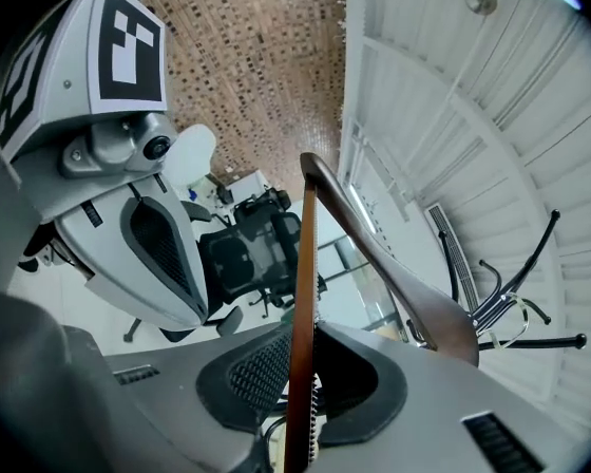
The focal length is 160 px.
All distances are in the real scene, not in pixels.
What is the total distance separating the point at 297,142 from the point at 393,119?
6.788 feet

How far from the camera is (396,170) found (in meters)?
2.810

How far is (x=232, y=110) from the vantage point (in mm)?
2057

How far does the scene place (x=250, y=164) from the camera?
3368 mm

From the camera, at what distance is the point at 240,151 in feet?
9.558

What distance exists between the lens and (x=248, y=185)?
3581 millimetres

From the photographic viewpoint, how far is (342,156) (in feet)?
14.285

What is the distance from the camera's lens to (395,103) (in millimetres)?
2114

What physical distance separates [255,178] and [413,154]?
330.8 centimetres

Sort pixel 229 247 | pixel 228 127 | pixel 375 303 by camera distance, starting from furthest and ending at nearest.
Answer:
pixel 375 303, pixel 228 127, pixel 229 247

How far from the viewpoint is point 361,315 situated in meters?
5.508

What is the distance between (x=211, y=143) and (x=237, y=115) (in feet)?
2.285

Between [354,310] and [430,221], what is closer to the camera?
[430,221]

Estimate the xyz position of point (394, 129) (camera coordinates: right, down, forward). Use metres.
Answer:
(1.920, -2.130, 2.498)

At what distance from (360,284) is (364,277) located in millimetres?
331

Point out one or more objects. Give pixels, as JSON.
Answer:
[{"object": "hanger", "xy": [391, 265]}]

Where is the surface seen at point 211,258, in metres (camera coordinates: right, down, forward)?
(-0.620, 0.157, 1.102)

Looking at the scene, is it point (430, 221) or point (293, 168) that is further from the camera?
point (293, 168)
